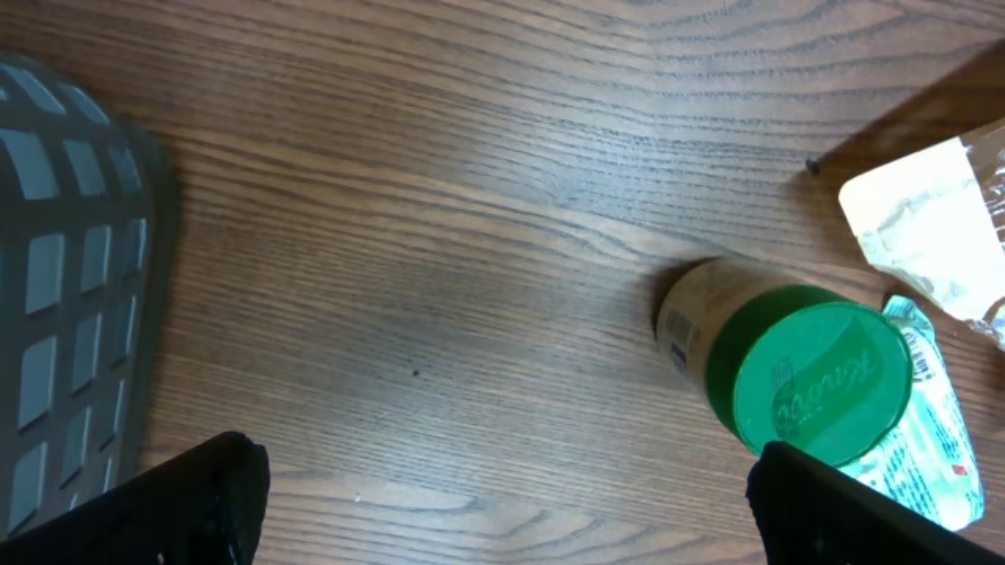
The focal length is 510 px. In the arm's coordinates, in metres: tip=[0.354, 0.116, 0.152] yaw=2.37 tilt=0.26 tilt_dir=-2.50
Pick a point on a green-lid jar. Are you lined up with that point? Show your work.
Green-lid jar: at (793, 358)
Where the gripper would land: (488, 288)
Offset right in the picture ≈ 0.105 m
Offset up in the picture ≈ -0.007 m
Picture right, in the arm's axes = (cos(yaw), sin(yaw)) = (cos(2.37), sin(2.37)) = (-0.717, 0.697)
Picture up, in the arm's axes = (-sin(yaw), cos(yaw)) = (-0.697, -0.717)
Move = offset right * picture right + offset up * picture up = 0.105 * (-0.717, 0.697) + (-0.007) * (-0.697, -0.717) = (-0.070, 0.078) m
Target = tip + move = (0.354, 0.116) + (-0.070, 0.078) = (0.284, 0.194) m
Length of the move = sqrt((-0.070)^2 + 0.078^2) = 0.105 m
Lined up (within 0.02 m)? 0.105 >= 0.02, so no
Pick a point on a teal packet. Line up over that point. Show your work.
Teal packet: at (919, 465)
Where the gripper would land: (488, 288)
Offset right in the picture ≈ 0.212 m
Offset up in the picture ≈ -0.082 m
Picture right, in the arm's axes = (cos(yaw), sin(yaw)) = (cos(2.37), sin(2.37)) = (-0.717, 0.697)
Picture up, in the arm's axes = (-sin(yaw), cos(yaw)) = (-0.697, -0.717)
Move = offset right * picture right + offset up * picture up = 0.212 * (-0.717, 0.697) + (-0.082) * (-0.697, -0.717) = (-0.095, 0.207) m
Target = tip + move = (0.354, 0.116) + (-0.095, 0.207) = (0.259, 0.323) m
Length of the move = sqrt((-0.095)^2 + 0.207^2) = 0.228 m
Lined up before the move (within 0.02 m)? 0.228 >= 0.02, so no
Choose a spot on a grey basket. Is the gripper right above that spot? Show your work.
Grey basket: at (85, 171)
Where the gripper would land: (488, 288)
Offset right in the picture ≈ -0.129 m
Offset up in the picture ≈ 0.053 m
Picture right, in the arm's axes = (cos(yaw), sin(yaw)) = (cos(2.37), sin(2.37)) = (-0.717, 0.697)
Picture up, in the arm's axes = (-sin(yaw), cos(yaw)) = (-0.697, -0.717)
Move = offset right * picture right + offset up * picture up = -0.129 * (-0.717, 0.697) + 0.053 * (-0.697, -0.717) = (0.056, -0.128) m
Target = tip + move = (0.354, 0.116) + (0.056, -0.128) = (0.410, -0.012) m
Length of the move = sqrt(0.056^2 + (-0.128)^2) = 0.140 m
Lined up (within 0.02 m)? 0.140 >= 0.02, so no
